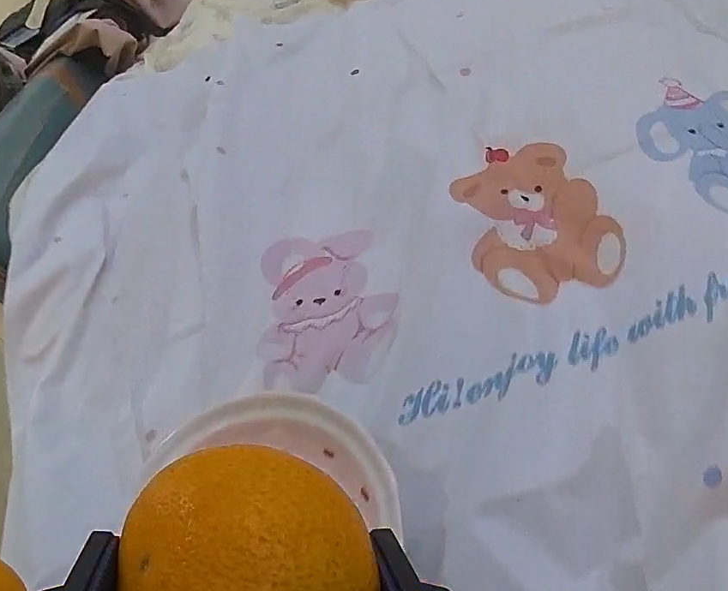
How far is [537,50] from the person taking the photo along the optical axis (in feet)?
1.47

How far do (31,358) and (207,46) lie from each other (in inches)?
21.42

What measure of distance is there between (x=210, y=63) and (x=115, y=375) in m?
0.51

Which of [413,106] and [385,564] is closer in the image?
[385,564]

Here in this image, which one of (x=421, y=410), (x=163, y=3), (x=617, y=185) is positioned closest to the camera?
(x=421, y=410)

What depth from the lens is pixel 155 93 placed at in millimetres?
707

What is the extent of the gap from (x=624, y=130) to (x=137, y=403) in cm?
43.3

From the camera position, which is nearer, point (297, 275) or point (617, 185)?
point (617, 185)

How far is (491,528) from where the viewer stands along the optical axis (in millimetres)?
233

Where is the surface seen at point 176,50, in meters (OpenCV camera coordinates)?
(-0.277, -0.419, 0.770)

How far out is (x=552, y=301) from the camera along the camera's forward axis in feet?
0.99

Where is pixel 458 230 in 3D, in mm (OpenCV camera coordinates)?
(66, -46, 363)

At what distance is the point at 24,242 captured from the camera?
0.51 m

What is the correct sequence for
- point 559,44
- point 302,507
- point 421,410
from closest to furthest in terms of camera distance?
point 302,507 < point 421,410 < point 559,44

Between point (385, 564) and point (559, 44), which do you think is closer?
point (385, 564)

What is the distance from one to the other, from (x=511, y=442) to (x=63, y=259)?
0.49 m

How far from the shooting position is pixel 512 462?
0.828ft

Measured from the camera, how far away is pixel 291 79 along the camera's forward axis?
59.3 cm

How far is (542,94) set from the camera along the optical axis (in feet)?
1.34

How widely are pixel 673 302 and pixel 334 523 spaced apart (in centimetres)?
25.9

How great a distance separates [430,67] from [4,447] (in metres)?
1.57

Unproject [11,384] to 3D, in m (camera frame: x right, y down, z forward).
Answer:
(-0.370, 0.082, 0.466)

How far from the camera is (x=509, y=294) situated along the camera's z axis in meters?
0.32
